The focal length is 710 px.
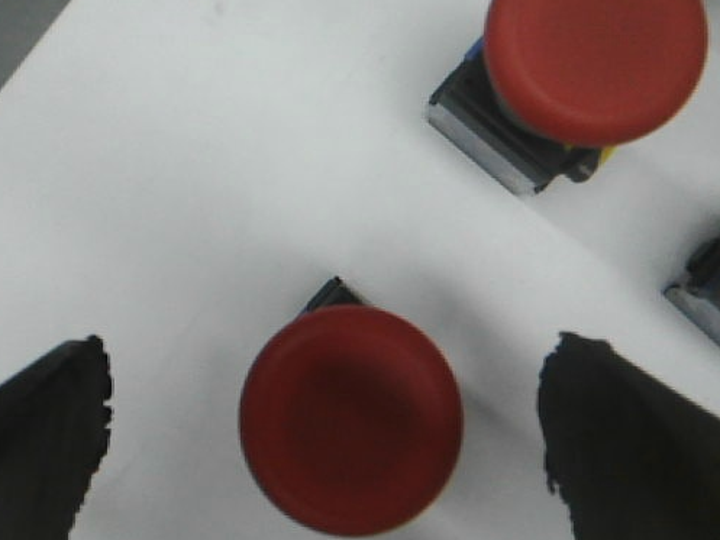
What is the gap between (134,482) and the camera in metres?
0.195

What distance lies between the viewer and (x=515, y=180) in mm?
182

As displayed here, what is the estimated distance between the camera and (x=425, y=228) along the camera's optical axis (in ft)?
0.646

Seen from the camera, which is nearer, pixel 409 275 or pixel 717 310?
pixel 717 310

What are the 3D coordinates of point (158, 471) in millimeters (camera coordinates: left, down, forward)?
(55, 54, 195)

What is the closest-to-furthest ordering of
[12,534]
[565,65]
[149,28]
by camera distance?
[12,534]
[565,65]
[149,28]

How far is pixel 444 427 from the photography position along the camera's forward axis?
0.122m

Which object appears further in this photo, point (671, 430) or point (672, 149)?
point (672, 149)

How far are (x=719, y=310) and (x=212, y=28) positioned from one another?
14.9 cm

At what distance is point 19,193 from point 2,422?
0.126 m

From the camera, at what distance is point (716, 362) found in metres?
0.198

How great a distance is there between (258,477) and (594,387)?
0.056 m

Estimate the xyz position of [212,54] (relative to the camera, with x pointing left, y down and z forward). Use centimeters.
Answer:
(4.2, -6.1, 19.6)

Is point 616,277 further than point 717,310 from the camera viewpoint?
Yes

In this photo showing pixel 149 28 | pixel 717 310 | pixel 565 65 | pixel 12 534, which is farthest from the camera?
pixel 149 28

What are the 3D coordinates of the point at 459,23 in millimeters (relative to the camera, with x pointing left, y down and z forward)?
(-28, -69, 196)

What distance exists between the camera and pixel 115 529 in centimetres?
19.5

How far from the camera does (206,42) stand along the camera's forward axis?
19.5 cm

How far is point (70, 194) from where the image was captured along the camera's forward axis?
0.195 metres

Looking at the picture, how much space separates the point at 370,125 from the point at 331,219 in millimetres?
29

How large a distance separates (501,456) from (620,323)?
0.158 ft

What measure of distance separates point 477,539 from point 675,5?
0.140 meters

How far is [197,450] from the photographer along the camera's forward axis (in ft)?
0.641
